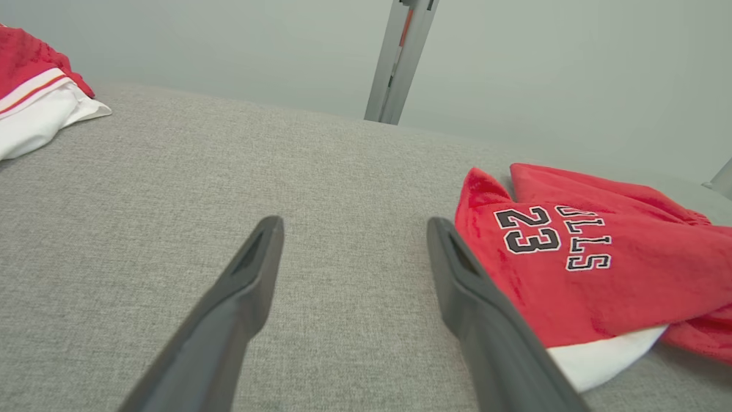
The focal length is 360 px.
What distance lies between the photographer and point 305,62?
651mm

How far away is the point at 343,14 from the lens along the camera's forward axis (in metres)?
0.615

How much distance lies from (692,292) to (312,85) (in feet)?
2.035

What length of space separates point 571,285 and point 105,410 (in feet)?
0.793

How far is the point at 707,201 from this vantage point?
50.8 centimetres

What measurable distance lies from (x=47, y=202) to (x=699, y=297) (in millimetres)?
394

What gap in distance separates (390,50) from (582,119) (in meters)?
0.478

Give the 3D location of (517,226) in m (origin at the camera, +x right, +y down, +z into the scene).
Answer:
(0.094, 0.013, 0.228)

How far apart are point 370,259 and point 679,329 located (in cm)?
19.7

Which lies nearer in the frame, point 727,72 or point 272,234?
point 272,234

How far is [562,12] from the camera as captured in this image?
677 mm

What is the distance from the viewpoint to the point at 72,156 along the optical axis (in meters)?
0.242

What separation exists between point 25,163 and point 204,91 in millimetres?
467

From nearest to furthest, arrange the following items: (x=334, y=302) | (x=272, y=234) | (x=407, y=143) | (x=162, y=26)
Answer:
(x=272, y=234)
(x=334, y=302)
(x=407, y=143)
(x=162, y=26)

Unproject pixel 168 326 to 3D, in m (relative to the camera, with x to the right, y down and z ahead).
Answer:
(-0.096, 0.059, 0.166)

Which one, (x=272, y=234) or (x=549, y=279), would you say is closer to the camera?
(x=272, y=234)

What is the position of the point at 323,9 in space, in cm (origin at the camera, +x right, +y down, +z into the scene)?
(-7.3, -33.5, 60.5)

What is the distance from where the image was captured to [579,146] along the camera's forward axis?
2.853 ft

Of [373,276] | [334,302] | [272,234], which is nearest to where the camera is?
[272,234]

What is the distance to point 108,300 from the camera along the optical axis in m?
0.167

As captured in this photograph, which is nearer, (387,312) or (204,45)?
(387,312)

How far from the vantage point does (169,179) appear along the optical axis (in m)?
0.246

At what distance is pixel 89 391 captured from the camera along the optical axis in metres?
0.138
